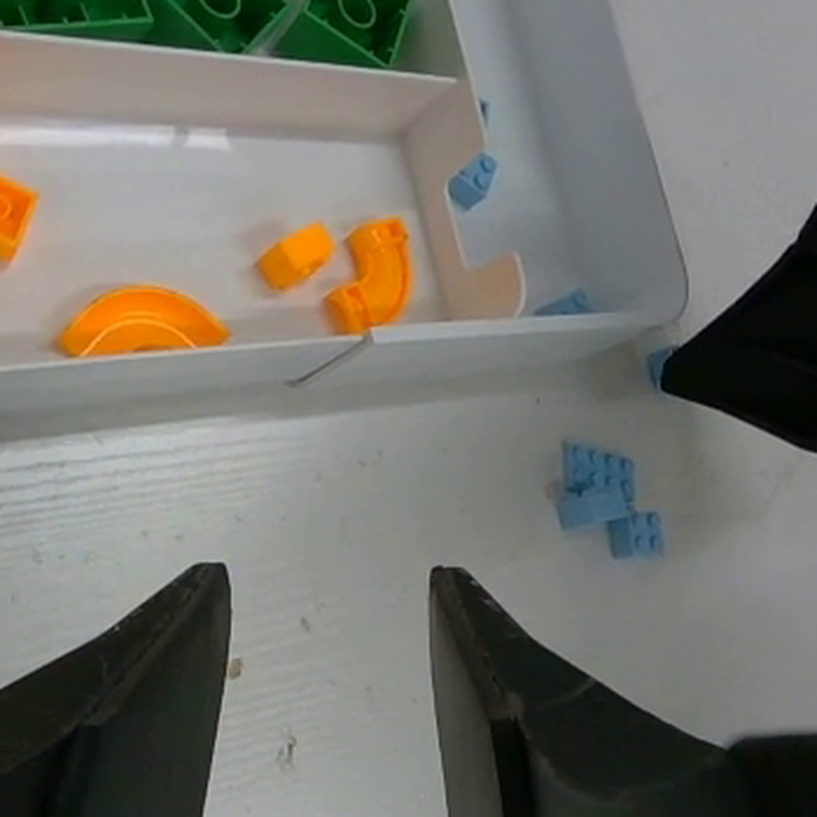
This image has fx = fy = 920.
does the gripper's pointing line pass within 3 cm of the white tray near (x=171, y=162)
no

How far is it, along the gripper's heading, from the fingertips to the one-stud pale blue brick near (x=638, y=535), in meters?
0.107 m

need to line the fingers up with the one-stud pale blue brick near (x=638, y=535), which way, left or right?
right

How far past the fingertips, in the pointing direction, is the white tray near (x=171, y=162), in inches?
5.9 in

